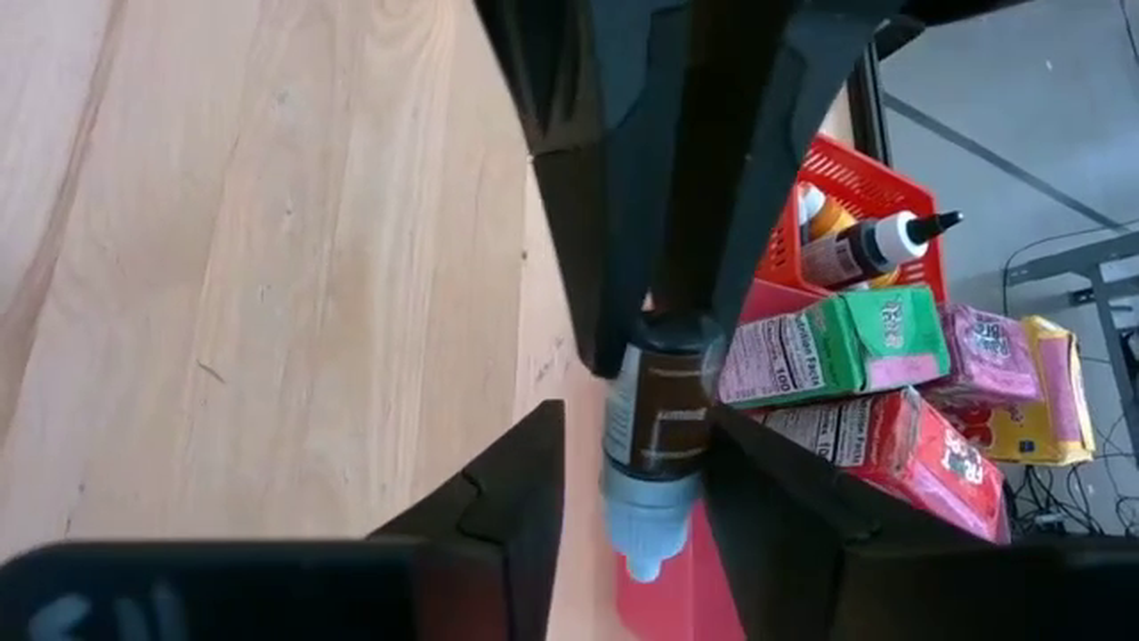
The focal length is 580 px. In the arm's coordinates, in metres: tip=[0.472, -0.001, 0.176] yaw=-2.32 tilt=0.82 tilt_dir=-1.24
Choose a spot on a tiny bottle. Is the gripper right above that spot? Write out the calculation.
Tiny bottle: at (655, 424)
Where the gripper would land: (628, 421)
Offset right in the picture ~ -0.007 m, ignoring height (the point only appears right of the landing spot because of the viewpoint)
Offset up in the picture ~ -0.004 m
Picture right, in the arm's axes = (cos(yaw), sin(yaw)) = (cos(-2.32), sin(-2.32)) = (-0.681, -0.732)
Picture up, in the arm's axes = (-sin(yaw), cos(yaw)) = (0.732, -0.681)
Move = offset right * picture right + offset up * picture up = -0.007 * (-0.681, -0.732) + (-0.004) * (0.732, -0.681) = (0.002, 0.008) m
Goal = tip + move = (0.472, -0.001) + (0.002, 0.008) = (0.474, 0.007) m
Distance to move = sqrt(0.002**2 + 0.008**2) = 0.008 m
Lined up (within 0.02 m)? 0.008 < 0.02, so yes
